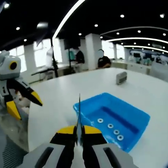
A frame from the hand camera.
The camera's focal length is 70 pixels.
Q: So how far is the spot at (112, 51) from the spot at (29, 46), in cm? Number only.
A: 560.1
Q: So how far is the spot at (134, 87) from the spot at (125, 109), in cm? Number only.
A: 29.5
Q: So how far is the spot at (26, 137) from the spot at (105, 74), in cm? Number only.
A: 74.0
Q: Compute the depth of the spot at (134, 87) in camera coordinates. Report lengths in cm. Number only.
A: 38.3
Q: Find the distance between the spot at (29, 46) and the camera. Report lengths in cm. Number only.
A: 282.5
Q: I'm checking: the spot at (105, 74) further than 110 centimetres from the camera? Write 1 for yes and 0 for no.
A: 0
